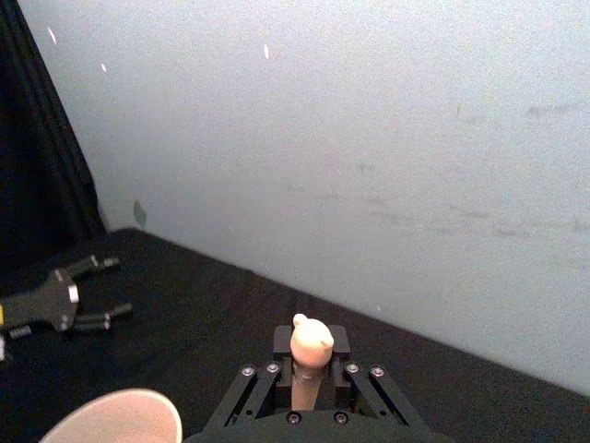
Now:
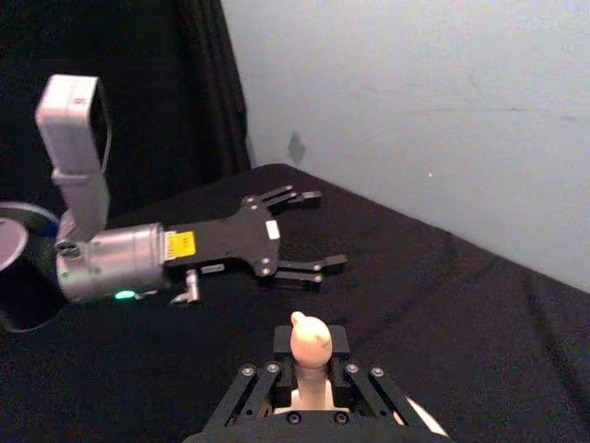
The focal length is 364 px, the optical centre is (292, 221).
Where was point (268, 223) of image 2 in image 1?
[70, 289]
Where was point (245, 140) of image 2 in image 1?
[97, 208]
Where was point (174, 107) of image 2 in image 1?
[16, 185]
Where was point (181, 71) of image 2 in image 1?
[20, 152]
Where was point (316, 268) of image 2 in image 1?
[107, 317]
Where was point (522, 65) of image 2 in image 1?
[258, 153]
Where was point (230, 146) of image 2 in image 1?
[80, 215]
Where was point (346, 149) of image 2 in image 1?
[174, 213]
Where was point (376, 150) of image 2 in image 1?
[194, 212]
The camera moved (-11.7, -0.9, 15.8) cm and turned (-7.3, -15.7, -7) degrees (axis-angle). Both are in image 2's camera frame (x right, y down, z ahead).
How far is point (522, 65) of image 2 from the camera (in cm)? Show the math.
Same point in image 1: (258, 153)
Lens distortion: small
Corrected for the turn = (258, 153) rotated by (7.3, 15.7, 7) degrees = (371, 104)
Parallax in x = 371 - 522 = -151 px
Pixels from centre = 371 - 292 = 79 px
Depth = (focal length · move right - pixels from centre · move ahead) / parallax = (364 · (-11.7) - 79 · 15.8) / (-151) = (-4258.8 - 1248.2) / (-151) = -5507 / (-151) = 36.5 cm
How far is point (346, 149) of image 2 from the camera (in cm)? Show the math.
Same point in image 1: (174, 213)
Lens distortion: small
Corrected for the turn = (174, 213) rotated by (7.3, 15.7, 7) degrees = (281, 160)
Parallax in x = 281 - 346 = -65 px
Pixels from centre = 281 - 292 = -11 px
Depth = (focal length · move right - pixels from centre · move ahead) / parallax = (364 · (-11.7) - (-11) · 15.8) / (-65) = (-4258.8 - (-173.8)) / (-65) = -4085 / (-65) = 62.8 cm
